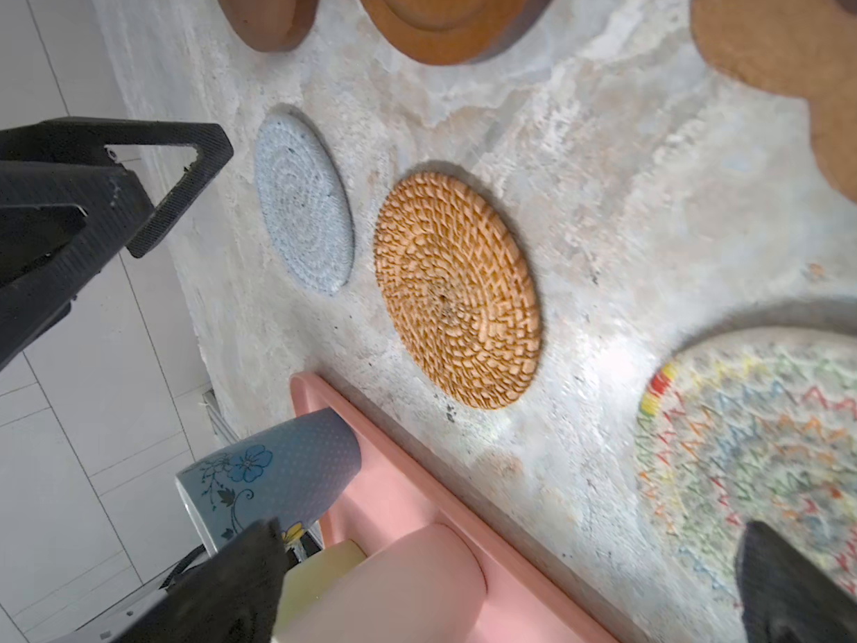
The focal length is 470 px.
**Question:** Is the closest approach of the TCP's axis to the woven coaster at (450, 266) within 30 mm?
**Answer:** Yes.

**Question:** Estimate the left/right move needed to align the gripper with the blue cup. Reply in plain English.
**Answer:** It comes to 141 mm left.

**Question:** Distance from the jaw tips to the woven coaster at (450, 266) along the approach axis? Reply in plain English.
**Answer:** 127 mm or so.

